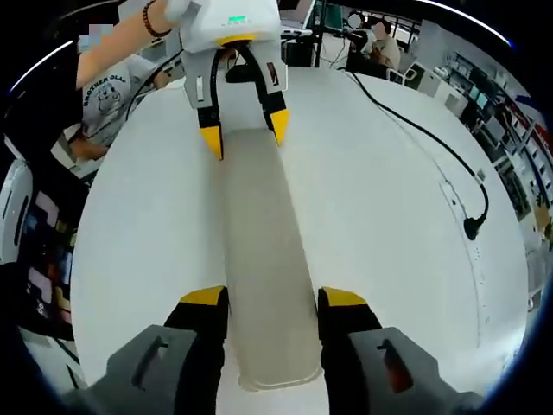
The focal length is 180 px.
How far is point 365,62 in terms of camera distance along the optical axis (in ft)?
4.25

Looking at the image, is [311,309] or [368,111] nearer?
[311,309]

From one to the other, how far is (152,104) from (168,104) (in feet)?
0.22

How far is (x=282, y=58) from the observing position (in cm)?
14.0

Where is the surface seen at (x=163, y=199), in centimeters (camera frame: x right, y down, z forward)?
(-12.4, -0.8, 17.7)

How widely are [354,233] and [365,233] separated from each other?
0.01 metres

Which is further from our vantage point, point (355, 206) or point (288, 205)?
point (355, 206)

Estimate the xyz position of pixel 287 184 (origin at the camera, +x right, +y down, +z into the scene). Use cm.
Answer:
(1.0, -1.8, 14.6)

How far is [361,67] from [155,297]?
7.389 feet

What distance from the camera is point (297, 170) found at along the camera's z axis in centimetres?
19.7

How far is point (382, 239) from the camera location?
15.6 centimetres

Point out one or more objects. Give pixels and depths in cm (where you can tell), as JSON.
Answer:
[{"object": "plug", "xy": [471, 226]}, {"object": "table", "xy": [389, 216], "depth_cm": 17.0}, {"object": "case", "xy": [259, 251], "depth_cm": 11.4}, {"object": "grey shirt", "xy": [108, 91]}]

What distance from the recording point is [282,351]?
7.9 cm

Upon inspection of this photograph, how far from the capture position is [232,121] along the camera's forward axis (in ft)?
0.81

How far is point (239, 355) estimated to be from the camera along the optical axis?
7.9cm

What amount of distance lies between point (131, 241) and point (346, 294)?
205 millimetres

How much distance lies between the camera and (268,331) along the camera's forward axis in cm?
8.7

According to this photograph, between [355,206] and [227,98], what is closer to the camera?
[355,206]
